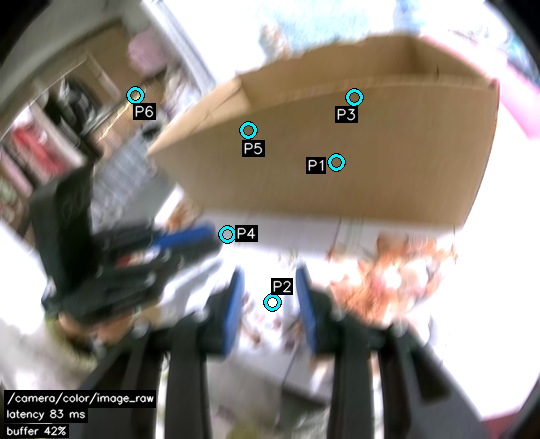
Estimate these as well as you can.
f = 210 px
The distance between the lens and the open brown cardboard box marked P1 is 11.2 centimeters.
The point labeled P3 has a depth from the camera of 7.3 centimeters.
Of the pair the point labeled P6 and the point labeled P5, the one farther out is the point labeled P6.
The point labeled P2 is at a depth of 15.2 centimeters.
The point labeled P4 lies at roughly 22.2 centimeters from the camera.
